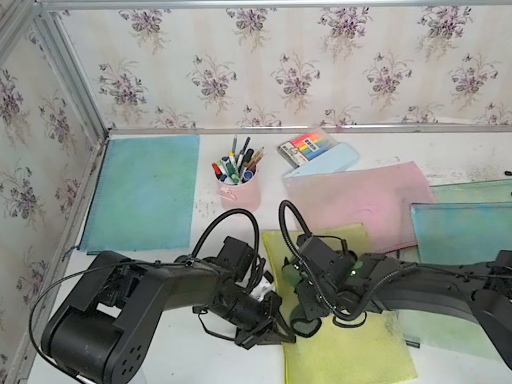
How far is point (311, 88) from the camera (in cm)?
119.1
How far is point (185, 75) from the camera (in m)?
1.148
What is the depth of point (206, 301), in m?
0.675
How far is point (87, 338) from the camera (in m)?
0.475
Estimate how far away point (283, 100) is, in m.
1.217
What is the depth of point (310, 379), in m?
0.832
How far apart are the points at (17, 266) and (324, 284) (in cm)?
65.6
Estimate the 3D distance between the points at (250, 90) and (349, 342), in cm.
66.6
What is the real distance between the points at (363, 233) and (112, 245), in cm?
54.7
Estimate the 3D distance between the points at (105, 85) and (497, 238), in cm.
101.2
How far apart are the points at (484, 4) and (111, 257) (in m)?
0.928
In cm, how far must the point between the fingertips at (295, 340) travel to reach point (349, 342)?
10.2
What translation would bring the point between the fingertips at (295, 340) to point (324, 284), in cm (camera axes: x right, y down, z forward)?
5.0, -14.4, -15.3
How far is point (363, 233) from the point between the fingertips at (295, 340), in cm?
28.3
